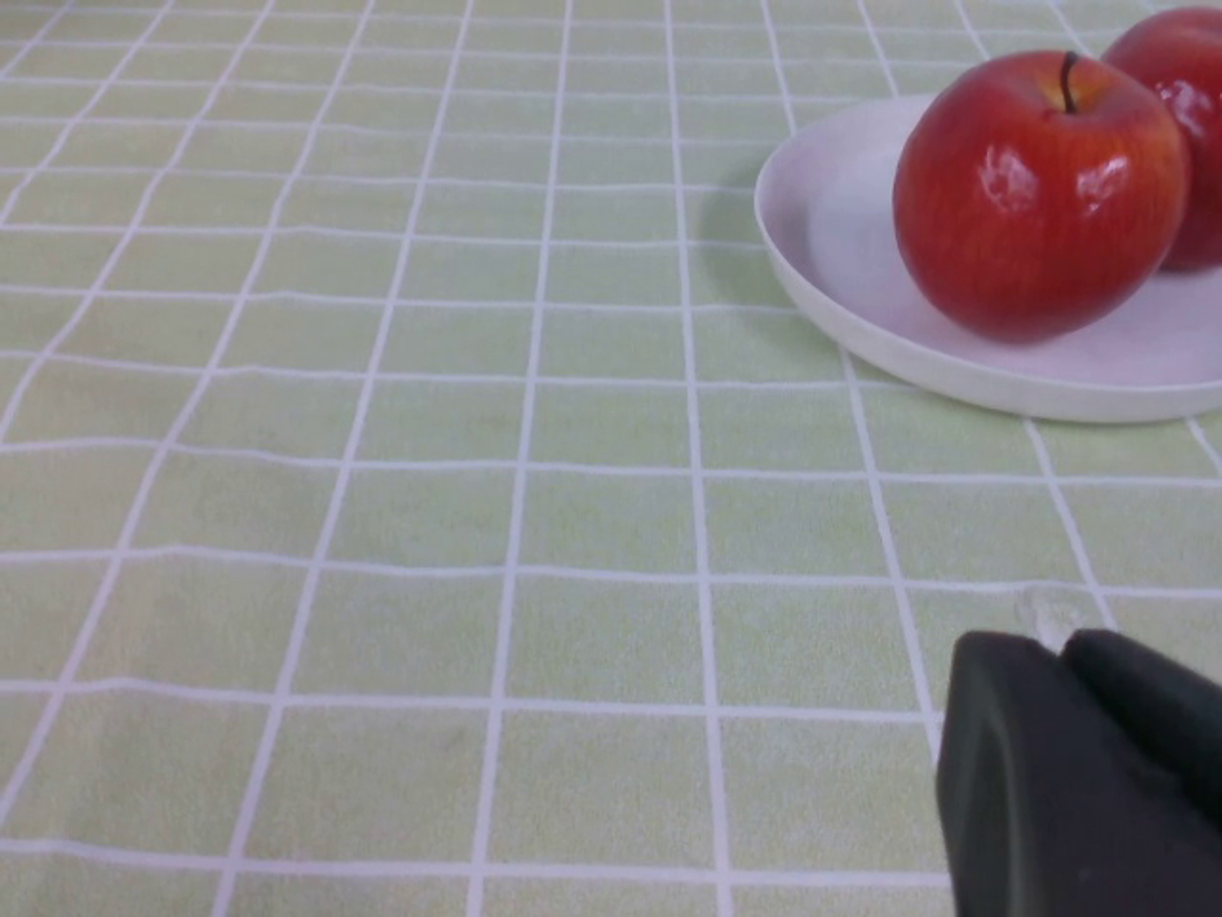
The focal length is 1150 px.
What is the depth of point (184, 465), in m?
0.321
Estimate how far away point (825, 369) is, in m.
0.351
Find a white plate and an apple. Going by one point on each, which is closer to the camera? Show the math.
White plate: at (1142, 363), depth ~ 35.1 cm
Apple: at (1041, 186), depth ~ 30.9 cm
Depths: 30.9 < 35.1
Answer: apple
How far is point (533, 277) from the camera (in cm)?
39.2
